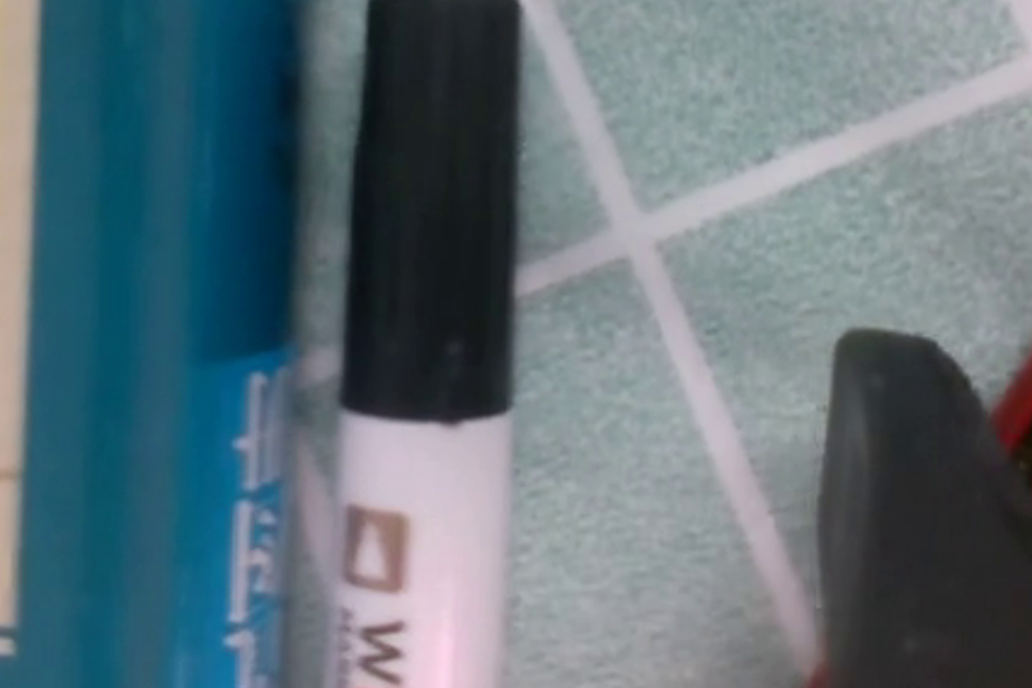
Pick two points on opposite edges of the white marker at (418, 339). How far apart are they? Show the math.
Actual span ≈ 1.5 cm
Opposite edges: (345, 338), (512, 342)
Span in pixels = sqrt((512 - 345)^2 + (342 - 338)^2) = 167 px
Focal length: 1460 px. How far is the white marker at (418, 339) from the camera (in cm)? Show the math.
Distance = focal length * actual span / span in pixels = 1460 * 1.5 / 167 = 13.1 cm
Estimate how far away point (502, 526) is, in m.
0.134
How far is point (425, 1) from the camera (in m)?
0.130
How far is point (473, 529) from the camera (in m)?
0.130
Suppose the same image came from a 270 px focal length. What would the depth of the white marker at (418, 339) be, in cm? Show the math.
Distance = focal length * actual span / span in pixels = 270 * 1.5 / 167 = 2.4 cm
